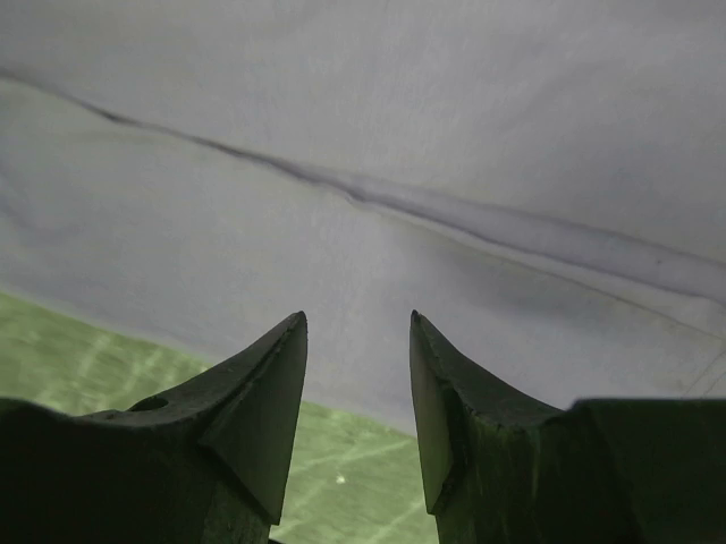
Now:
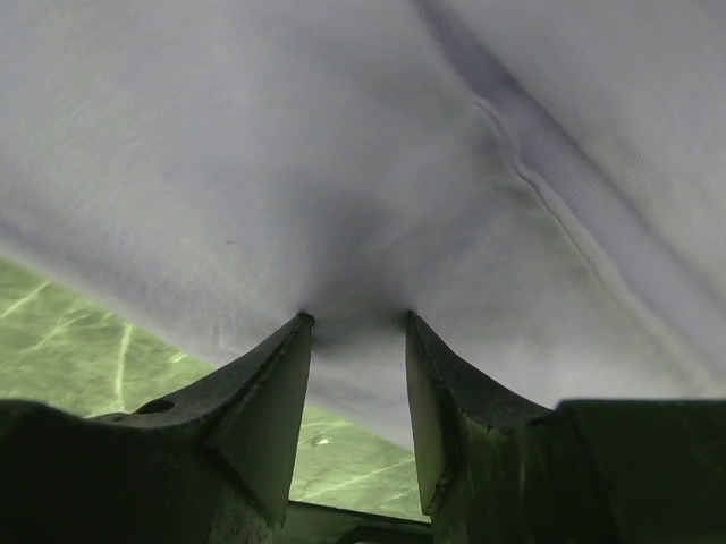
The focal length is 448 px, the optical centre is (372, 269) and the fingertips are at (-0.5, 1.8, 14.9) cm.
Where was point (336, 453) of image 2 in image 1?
[354, 495]
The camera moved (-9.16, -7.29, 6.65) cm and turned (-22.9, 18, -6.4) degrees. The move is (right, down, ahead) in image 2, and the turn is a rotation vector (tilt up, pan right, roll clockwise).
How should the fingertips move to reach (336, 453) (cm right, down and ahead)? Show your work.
Same point in image 1: (354, 495)
Lens distortion: small
Without the rotation = (354, 495) rotated by (22.9, -18, 6.4) degrees = (200, 295)
Disparity in y = 295 - 453 = -158 px
Pixels from centre = 295 - 269 = 26 px
Depth = (focal length * move down - pixels from centre * move ahead) / disparity = (448 * (-7.29) - 26 * 6.65) / (-158) = (-3265.92 - 172.9) / (-158) = -3438.82 / (-158) = 21.8 cm
Right of the camera = (x - centre x) * depth / focal length = (336 - 372) * 21.8 / 448 = -1.8 cm
Down from the camera = (y - centre y) * depth / focal length = (453 - 269) * 21.8 / 448 = 9.0 cm
Offset = (right, down, depth) - fingertips = (-1.8, 9.0, 21.8) - (-0.5, 1.8, 14.9) = (-1.3, 7.2, 6.9) cm
Is that point where the fingertips would close? no
